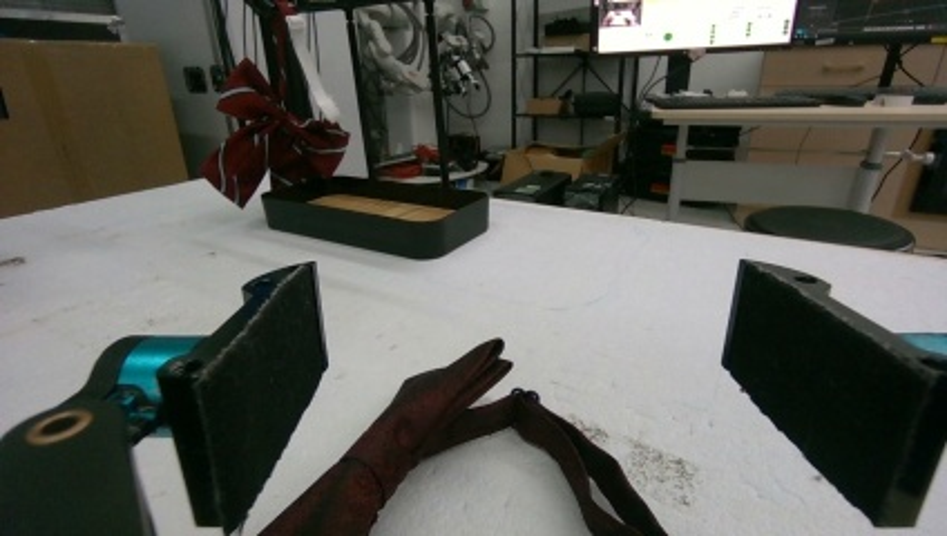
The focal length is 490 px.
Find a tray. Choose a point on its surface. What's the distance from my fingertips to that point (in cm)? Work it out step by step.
Where the fingertips would meet: pixel (511, 295), depth ≈ 11.2 cm
Tray: pixel (423, 226), depth ≈ 35.3 cm
Ahead = object depth - fingertip depth = 35.3 - 11.2 = 24.1 cm
Right of the fingertips ≈ -4.5 cm
Down from the fingertips ≈ -3.6 cm
Total distance = sqrt(ahead^2 + right^2 + down^2) = sqrt(24.1^2 + (-4.5)^2 + (-3.6)^2) = 24.8 cm
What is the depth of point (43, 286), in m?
0.337
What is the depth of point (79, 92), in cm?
162.7
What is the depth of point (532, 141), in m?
3.418
